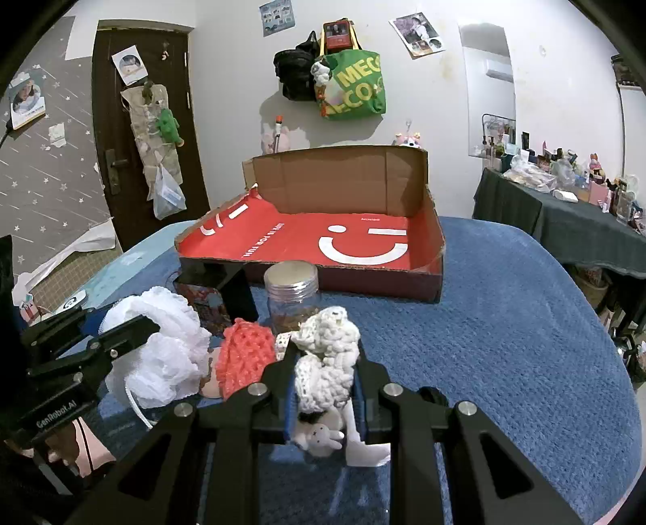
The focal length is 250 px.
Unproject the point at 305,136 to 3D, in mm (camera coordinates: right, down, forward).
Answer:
(-105, -826, 1247)

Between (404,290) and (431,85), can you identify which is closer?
(404,290)

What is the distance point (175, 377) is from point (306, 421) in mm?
91

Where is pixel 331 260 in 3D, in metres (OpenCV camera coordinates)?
(0.011, -0.027, 0.339)

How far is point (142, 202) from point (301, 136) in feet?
3.331

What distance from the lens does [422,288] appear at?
9.39 inches

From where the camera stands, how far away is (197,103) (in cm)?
124.7

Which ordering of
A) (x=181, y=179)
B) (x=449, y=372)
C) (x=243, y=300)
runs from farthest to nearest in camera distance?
(x=181, y=179)
(x=243, y=300)
(x=449, y=372)

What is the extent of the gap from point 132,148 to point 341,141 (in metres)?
1.215

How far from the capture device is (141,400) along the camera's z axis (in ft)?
0.386

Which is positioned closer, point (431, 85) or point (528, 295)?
point (528, 295)

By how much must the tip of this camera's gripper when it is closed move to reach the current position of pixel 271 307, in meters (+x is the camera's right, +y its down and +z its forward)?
(-0.041, -0.015, 0.056)

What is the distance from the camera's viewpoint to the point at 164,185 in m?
1.129

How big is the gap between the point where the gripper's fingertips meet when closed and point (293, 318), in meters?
0.059

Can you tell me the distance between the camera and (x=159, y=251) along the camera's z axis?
1.574ft

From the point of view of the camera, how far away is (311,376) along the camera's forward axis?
9.4 cm

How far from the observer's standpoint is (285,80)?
93.5cm

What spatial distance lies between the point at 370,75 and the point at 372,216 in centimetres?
92.3

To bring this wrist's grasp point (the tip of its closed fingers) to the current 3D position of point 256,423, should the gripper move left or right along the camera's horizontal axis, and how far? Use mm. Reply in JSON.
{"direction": "left", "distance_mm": 22}

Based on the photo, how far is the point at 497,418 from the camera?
0.129m

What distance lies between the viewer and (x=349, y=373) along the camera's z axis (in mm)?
93

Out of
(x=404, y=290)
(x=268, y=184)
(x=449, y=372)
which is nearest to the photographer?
(x=449, y=372)

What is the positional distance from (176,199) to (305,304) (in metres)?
1.413

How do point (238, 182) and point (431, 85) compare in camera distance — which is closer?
point (431, 85)

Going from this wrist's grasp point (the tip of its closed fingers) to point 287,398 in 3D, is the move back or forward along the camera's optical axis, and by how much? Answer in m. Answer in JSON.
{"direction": "back", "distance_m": 0.054}

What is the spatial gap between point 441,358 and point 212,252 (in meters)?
0.353

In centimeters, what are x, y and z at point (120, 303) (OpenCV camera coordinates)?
(-14.5, 1.6, 13.2)
